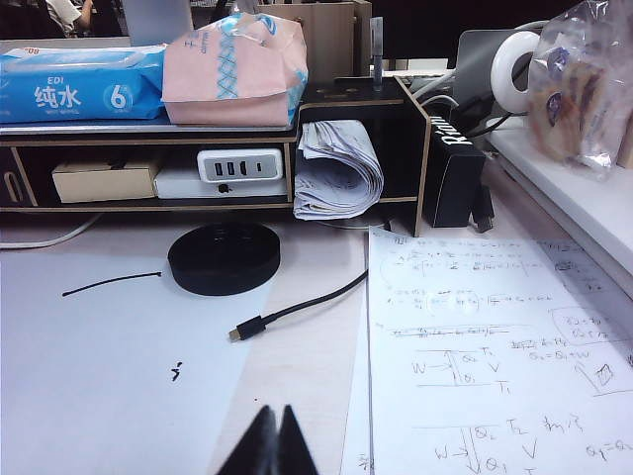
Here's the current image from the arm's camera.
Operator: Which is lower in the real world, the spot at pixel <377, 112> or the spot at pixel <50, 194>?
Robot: The spot at pixel <50, 194> is lower.
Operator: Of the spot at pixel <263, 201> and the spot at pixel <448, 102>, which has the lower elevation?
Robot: The spot at pixel <263, 201> is lower.
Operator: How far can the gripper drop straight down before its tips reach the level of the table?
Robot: I'd estimate 15.4 centimeters.
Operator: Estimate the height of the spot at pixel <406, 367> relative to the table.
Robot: Its height is 0.0 centimeters.
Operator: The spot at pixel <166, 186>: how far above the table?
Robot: It's 5.3 centimeters up.
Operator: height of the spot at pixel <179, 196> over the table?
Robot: Its height is 4.2 centimeters.
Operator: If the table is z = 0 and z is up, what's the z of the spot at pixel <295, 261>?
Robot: Its height is 0.0 centimeters.
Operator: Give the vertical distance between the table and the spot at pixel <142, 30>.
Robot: It's 17.6 centimeters up.
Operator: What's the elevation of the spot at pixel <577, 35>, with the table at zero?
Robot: It's 17.5 centimeters up.
